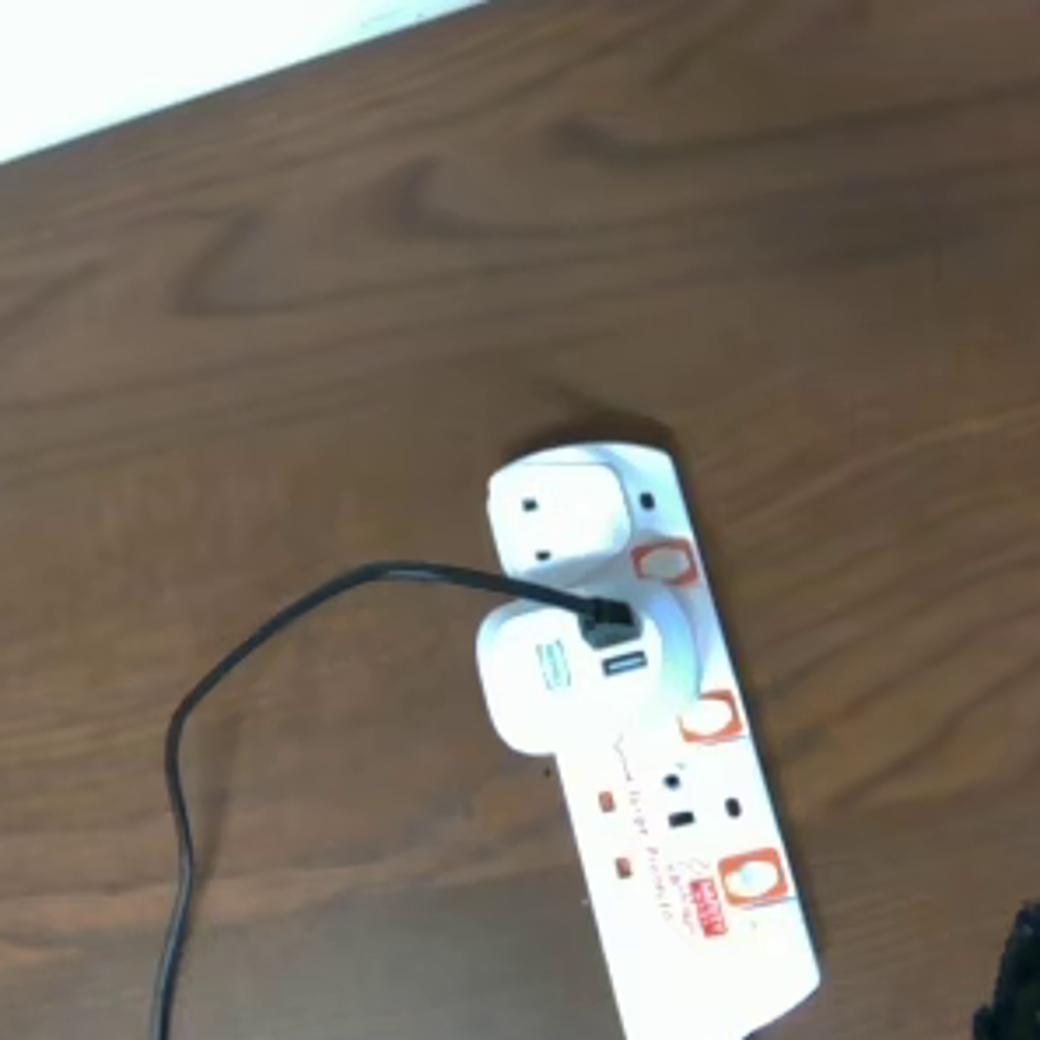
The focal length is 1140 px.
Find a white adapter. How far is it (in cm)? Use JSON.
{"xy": [625, 705], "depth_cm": 36.0}
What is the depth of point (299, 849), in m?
0.43
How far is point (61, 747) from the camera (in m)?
0.46
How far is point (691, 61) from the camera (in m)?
0.45
